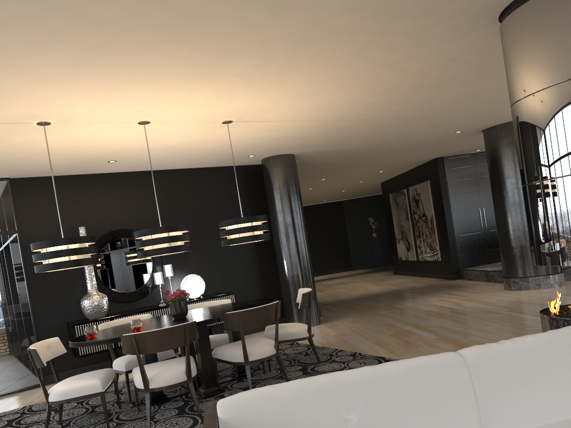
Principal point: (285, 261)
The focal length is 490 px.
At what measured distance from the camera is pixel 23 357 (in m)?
6.33

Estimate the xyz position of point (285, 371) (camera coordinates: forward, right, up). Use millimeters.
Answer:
(5153, 3, -1155)

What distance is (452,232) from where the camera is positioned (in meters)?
10.9

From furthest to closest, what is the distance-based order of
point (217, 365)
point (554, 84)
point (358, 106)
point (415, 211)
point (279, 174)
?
point (415, 211) → point (279, 174) → point (217, 365) → point (358, 106) → point (554, 84)

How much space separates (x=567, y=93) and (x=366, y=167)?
24.9 ft

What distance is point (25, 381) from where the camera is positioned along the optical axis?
6329mm

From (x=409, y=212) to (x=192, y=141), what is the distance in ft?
26.5

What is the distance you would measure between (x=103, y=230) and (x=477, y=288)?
6.51 meters

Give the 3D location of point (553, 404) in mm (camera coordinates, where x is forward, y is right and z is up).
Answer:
(1887, 1029, -551)

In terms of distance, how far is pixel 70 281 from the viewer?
6660 millimetres

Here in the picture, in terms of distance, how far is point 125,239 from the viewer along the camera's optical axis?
7.04 metres

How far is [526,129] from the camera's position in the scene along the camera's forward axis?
3442mm

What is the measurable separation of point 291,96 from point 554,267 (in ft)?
18.2

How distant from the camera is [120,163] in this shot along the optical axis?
21.4 feet

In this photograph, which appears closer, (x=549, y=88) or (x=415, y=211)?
(x=549, y=88)

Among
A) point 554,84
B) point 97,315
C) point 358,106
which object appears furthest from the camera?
point 97,315

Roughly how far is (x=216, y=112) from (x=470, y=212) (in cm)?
771

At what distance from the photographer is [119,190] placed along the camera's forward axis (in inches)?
277

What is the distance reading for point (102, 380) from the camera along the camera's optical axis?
4.21 metres

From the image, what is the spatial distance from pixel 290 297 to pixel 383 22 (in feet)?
16.1

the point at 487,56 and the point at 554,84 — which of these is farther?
the point at 487,56

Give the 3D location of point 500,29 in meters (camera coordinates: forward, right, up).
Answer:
(3.62, 1.58, 1.70)

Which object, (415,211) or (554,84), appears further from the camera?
(415,211)
